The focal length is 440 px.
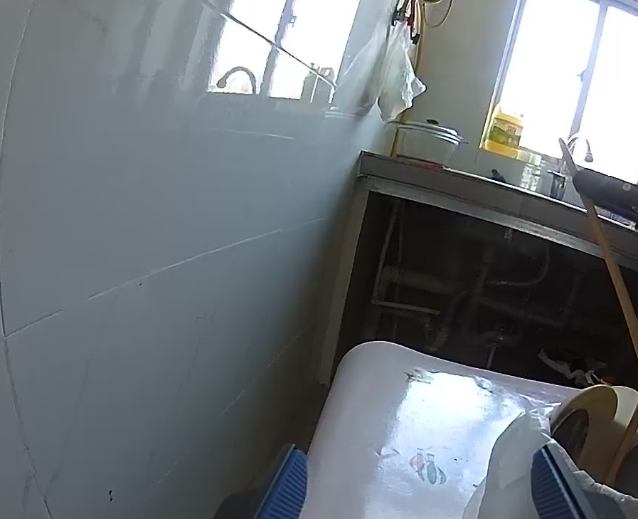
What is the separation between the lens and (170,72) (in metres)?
0.406

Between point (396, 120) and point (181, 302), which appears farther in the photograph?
point (396, 120)

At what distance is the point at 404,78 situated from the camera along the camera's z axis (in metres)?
1.143

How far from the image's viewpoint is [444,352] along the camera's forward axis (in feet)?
5.527

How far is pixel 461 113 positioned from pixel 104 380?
64.83 inches

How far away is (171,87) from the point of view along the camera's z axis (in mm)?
418

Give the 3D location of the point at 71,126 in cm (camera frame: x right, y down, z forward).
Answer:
(-20.7, -11.7, 30.8)

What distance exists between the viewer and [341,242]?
1314mm

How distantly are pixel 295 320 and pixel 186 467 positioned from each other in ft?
1.630

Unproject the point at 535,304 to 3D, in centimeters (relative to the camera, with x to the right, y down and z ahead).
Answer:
(78.8, 14.7, 146.5)

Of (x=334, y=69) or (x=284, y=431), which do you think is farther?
(x=284, y=431)

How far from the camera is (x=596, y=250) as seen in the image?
3.656 feet

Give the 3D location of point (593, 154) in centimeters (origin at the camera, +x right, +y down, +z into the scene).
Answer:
(116.5, -52.7, 163.2)

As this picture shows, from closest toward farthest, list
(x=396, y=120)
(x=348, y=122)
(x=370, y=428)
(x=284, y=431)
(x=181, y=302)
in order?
(x=370, y=428)
(x=181, y=302)
(x=348, y=122)
(x=284, y=431)
(x=396, y=120)

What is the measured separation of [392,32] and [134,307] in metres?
1.046

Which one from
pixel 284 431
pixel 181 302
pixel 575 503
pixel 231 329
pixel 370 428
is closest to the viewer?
pixel 575 503

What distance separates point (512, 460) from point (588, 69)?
201.8 centimetres

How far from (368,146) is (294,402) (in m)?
0.790

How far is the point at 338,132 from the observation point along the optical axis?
993mm

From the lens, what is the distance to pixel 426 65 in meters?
1.666

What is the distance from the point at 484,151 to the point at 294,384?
1.179 metres

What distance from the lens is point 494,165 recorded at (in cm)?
166.1

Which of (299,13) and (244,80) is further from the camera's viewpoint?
(299,13)
